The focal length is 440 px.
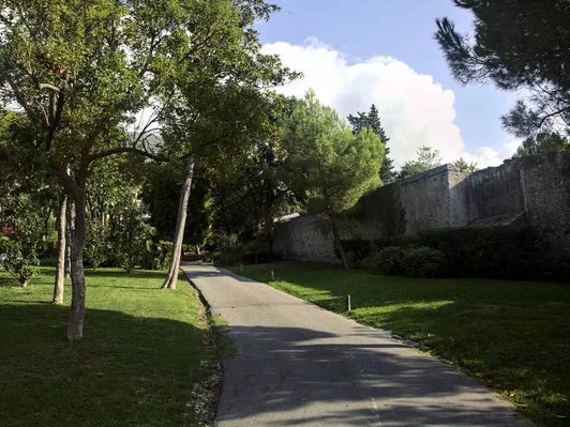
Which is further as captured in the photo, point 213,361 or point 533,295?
point 533,295

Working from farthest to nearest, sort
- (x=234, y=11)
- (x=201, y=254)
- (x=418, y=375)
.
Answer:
(x=201, y=254)
(x=234, y=11)
(x=418, y=375)

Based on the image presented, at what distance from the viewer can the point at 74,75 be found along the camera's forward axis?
7.07 meters

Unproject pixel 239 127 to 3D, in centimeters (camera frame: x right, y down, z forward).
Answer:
(-78, -146, 748)

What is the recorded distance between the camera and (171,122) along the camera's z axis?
25.6 ft

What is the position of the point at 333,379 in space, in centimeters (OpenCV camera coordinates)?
(63, 216, 577)

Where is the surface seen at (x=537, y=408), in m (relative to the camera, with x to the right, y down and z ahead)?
(2.64, 2.04, 4.70)

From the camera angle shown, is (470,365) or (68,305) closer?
(470,365)

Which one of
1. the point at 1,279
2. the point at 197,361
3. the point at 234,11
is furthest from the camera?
the point at 1,279

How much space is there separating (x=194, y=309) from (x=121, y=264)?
13.0 m

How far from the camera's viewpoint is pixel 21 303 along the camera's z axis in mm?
11411

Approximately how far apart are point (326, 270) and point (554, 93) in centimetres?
1607

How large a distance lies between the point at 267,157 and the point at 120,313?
24.5 metres

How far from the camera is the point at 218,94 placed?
731 cm

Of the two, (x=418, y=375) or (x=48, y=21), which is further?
(x=48, y=21)

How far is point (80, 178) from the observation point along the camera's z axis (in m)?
7.87

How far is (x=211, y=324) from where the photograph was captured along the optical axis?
10.5 metres

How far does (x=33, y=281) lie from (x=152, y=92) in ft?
42.1

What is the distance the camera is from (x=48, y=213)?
16.8m

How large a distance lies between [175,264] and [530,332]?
514 inches

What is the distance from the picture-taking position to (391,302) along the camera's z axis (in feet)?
39.4

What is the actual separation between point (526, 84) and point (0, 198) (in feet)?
37.1

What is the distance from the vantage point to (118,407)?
15.3ft
